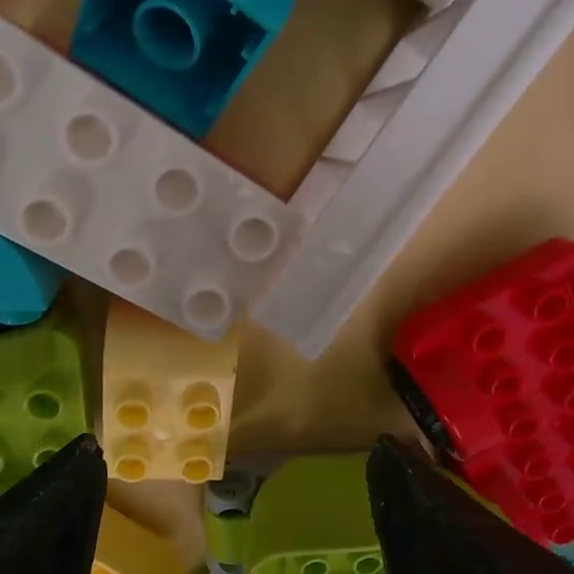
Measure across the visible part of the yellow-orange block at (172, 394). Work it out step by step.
Physical span ≈ 3.2 cm
Edge pixels: (103, 388), (230, 400)
Span in the image = √((230 − 103)² + (400 − 388)²) = 128 px
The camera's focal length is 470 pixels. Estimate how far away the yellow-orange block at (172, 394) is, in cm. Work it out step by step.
Distance = focal length × physical span ÷ span in the image = 470 × 3.2 ÷ 128 = 11.8 cm
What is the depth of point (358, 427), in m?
0.15
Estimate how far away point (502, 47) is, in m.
0.07
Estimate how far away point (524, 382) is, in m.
0.12
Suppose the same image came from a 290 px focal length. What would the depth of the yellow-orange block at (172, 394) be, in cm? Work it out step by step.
Distance = focal length × physical span ÷ span in the image = 290 × 3.2 ÷ 128 = 7.2 cm
